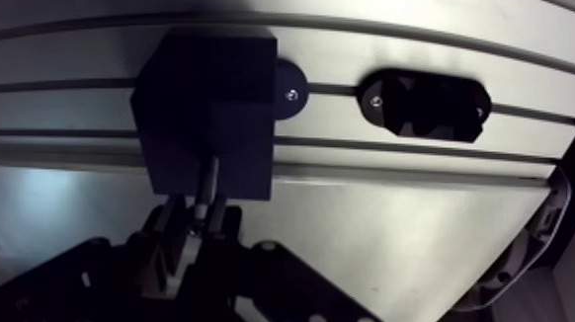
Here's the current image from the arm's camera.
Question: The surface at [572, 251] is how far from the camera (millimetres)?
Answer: 1976 millimetres

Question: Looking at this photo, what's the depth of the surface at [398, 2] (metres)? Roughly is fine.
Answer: 0.21 metres

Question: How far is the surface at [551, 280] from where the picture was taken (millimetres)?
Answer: 2191 millimetres

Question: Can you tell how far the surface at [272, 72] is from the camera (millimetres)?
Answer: 202 millimetres

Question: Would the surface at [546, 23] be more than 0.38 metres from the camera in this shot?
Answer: No

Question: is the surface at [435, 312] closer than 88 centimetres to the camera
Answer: Yes

